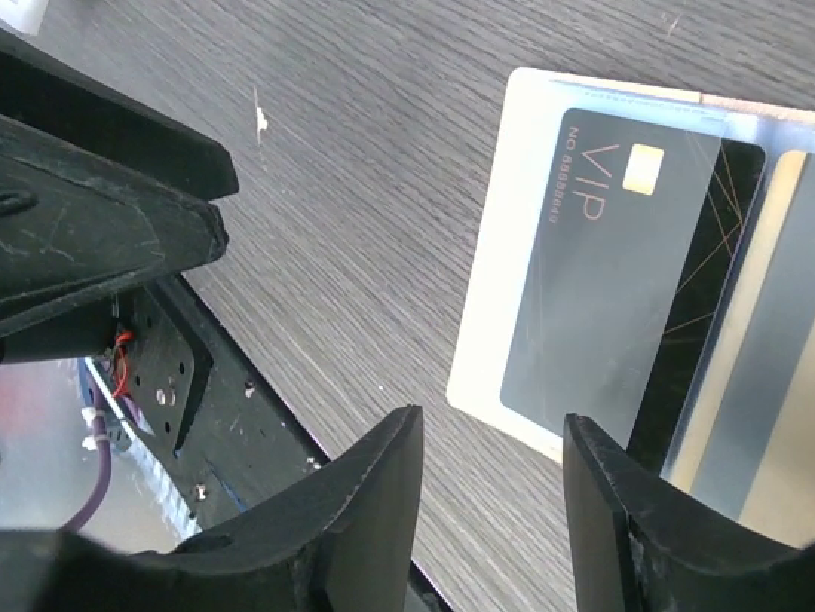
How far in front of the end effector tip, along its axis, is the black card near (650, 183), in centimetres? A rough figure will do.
5
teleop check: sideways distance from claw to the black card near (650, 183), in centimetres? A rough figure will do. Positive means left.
-4
